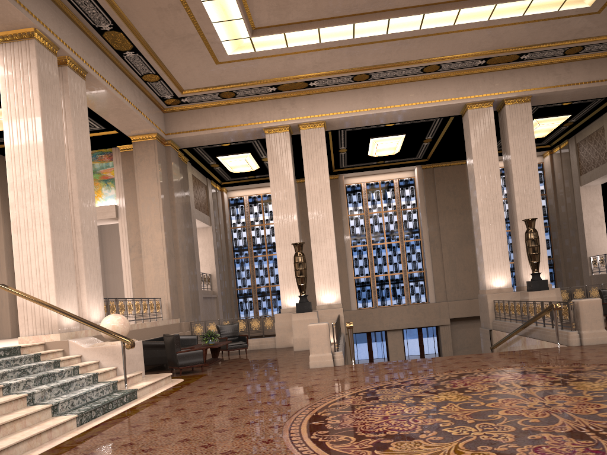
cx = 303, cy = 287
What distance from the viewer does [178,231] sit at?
15361mm

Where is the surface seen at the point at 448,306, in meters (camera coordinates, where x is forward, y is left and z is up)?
(20.90, -5.80, -0.77)

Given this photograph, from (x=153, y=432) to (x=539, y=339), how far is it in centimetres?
836

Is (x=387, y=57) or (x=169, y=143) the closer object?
(x=387, y=57)

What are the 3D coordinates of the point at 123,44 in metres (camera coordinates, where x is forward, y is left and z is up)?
(11.44, 3.95, 5.33)

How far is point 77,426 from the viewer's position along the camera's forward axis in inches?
245

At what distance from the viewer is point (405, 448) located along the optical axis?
4.19 m

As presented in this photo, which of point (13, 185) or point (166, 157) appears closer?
point (13, 185)

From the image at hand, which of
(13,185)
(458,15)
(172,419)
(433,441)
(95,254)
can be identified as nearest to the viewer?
(433,441)

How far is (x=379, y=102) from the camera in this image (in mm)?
14749

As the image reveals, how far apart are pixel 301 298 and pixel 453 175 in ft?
36.0

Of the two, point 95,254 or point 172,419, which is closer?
point 172,419

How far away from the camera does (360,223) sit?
22.2 metres

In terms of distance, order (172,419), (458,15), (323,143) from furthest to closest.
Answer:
1. (323,143)
2. (458,15)
3. (172,419)

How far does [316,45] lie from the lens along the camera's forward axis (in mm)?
12485

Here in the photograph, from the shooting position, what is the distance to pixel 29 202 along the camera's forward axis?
895 centimetres

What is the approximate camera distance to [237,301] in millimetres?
22592

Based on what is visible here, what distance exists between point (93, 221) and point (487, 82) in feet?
36.3

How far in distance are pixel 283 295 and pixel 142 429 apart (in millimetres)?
9429

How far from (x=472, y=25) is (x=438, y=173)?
30.8 feet

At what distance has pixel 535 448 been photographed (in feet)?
12.8

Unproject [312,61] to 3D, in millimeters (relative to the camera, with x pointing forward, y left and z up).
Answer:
(13324, -219, 5757)

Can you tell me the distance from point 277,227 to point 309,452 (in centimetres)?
1125
